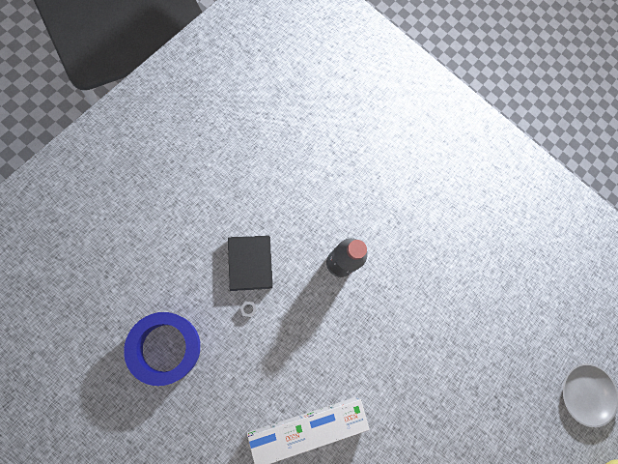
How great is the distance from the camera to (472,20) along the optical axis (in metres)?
2.148

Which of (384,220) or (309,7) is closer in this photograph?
(384,220)

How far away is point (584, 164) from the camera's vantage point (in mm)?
2052

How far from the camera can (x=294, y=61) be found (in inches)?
37.52

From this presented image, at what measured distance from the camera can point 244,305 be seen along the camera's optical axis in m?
0.814

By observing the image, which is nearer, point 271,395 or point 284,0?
point 271,395

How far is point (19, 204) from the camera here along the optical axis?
0.814 meters

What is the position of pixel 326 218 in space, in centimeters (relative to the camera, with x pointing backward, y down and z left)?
(-88.5, -2.5, -3.4)

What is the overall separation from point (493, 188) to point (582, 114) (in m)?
1.510

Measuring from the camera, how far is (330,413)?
0.769 metres

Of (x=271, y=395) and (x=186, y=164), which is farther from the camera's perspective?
(x=186, y=164)

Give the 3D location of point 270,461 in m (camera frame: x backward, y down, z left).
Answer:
(-0.740, 0.362, 0.060)

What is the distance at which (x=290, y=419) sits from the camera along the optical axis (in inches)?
31.00

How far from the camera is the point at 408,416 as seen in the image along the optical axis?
82.2 centimetres

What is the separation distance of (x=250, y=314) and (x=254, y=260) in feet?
0.307

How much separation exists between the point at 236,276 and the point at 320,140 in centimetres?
31.5

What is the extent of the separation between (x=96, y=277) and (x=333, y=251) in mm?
409
